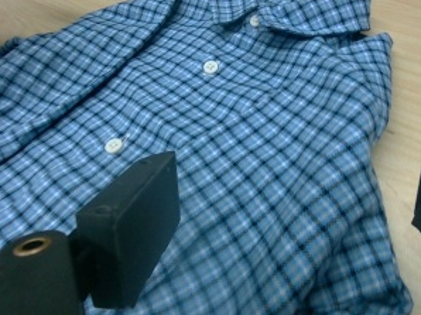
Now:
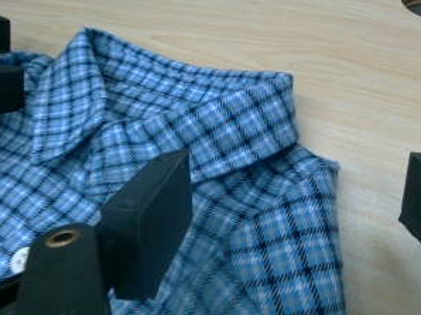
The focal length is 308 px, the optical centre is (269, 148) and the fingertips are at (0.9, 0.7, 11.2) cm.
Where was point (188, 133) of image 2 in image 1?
[310, 12]
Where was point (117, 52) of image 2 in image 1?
out of view
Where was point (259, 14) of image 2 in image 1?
out of view
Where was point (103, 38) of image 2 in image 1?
out of view
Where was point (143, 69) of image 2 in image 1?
out of view
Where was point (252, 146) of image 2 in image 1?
[345, 24]
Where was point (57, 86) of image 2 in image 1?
out of view
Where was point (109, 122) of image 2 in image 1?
[262, 5]
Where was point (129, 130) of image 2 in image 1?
[273, 10]
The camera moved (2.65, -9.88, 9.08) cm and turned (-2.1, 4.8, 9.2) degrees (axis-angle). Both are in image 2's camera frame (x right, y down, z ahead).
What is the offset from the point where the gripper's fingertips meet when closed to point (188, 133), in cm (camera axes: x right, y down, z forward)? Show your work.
Same point in image 1: (310, 12)
Lens distortion: small
Without the rotation = (310, 12) rotated by (2.1, -4.8, -9.2) degrees = (261, -4)
Parallax in y = -4 - 133 = -137 px
Pixels from centre = -4 - 148 = -152 px
Depth = (focal length * move down - pixels from centre * move ahead) / parallax = (308 * (-9.88) - (-152) * 9.08) / (-137) = (-3043.04 - (-1380.16)) / (-137) = -1662.88 / (-137) = 12.1 cm
Right of the camera = (x - centre x) * depth / focal length = (188 - 269) * 12.1 / 308 = -3.2 cm
Down from the camera = (y - centre y) * depth / focal length = (133 - 148) * 12.1 / 308 = -0.6 cm
From the fingertips = (right, down, depth) - fingertips = (-3.2, -0.6, 12.1) - (0.9, 0.7, 11.2) = (-4.1, -1.3, 0.9) cm
Would the fingertips close on that exact spot? maybe
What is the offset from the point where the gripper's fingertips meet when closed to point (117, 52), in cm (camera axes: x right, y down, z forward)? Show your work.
Same point in image 1: out of view, so can't triangulate
Estimated depth ~ 18.0 cm
Right of the camera = (x - centre x) * depth / focal length = (117 - 269) * 18.0 / 308 = -8.9 cm
Down from the camera = (y - centre y) * depth / focal length = (52 - 148) * 18.0 / 308 = -5.6 cm
From the fingertips = (right, down, depth) - fingertips = (-8.9, -5.6, 18.0) - (0.9, 0.7, 11.2) = (-9.8, -6.3, 6.8) cm
Would the fingertips close on that exact spot? no
